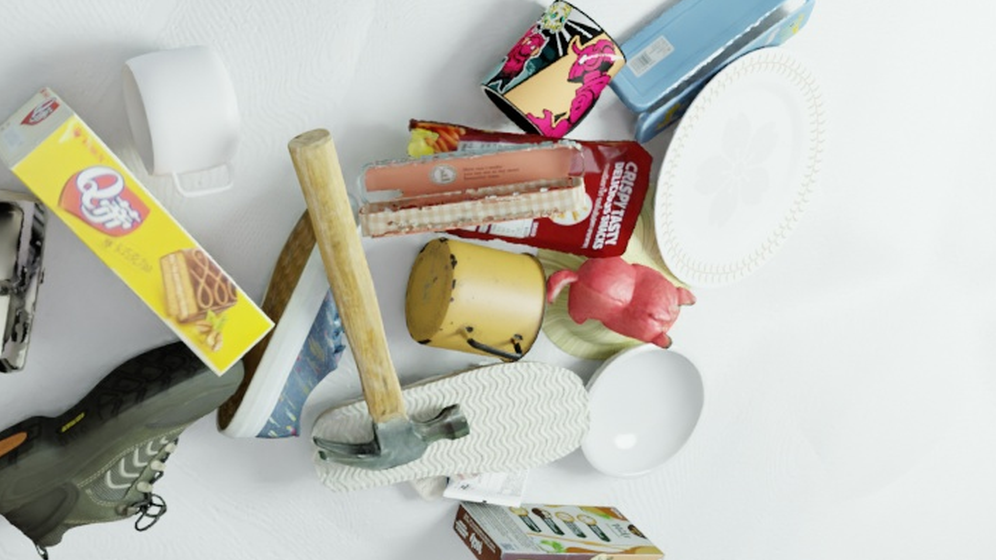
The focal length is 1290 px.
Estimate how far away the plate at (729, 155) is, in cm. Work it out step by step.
Edges: (795, 59), (683, 284)
Physical size across the view: about 24.1 cm
Apparent size = sqrt((795 - 683)^2 + (284 - 59)^2) = 251 px
Distance from the camera = focal length * physical size / apparent size = 1290 * 24.1 / 251 = 123.9 cm
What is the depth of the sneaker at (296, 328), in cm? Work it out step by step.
Edges: (306, 213), (222, 433)
Physical size across the view: about 20.0 cm
Apparent size = sqrt((306 - 222)^2 + (433 - 213)^2) = 235 px
Distance from the camera = focal length * physical size / apparent size = 1290 * 20.0 / 235 = 109.8 cm
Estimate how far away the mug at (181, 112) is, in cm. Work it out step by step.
Edges: (183, 46), (183, 196)
Physical size across the view: about 11.3 cm
Apparent size = 196 - 46 = 150 px
Distance from the camera = focal length * physical size / apparent size = 1290 * 11.3 / 150 = 97.2 cm
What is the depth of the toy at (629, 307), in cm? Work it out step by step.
Edges: (547, 279), (679, 315)
Physical size across the view: about 12.3 cm
Apparent size = sqrt((679 - 547)^2 + (315 - 279)^2) = 137 px
Distance from the camera = focal length * physical size / apparent size = 1290 * 12.3 / 137 = 115.8 cm
